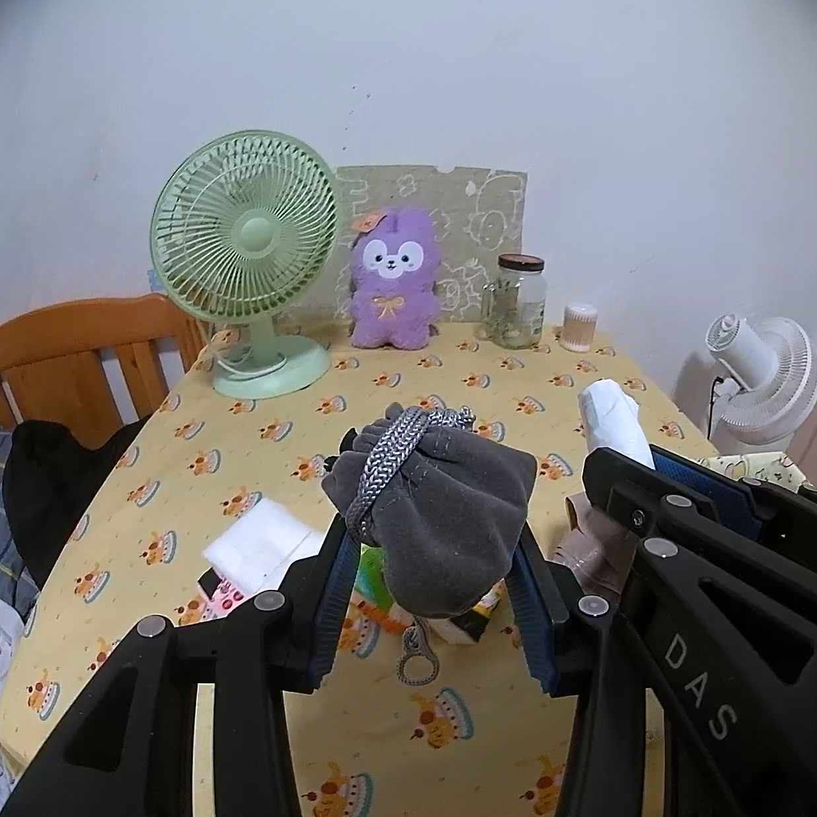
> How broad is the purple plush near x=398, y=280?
5.2 in
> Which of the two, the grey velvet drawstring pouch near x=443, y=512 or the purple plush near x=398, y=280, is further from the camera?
the purple plush
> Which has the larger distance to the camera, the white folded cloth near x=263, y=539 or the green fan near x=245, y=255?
the green fan
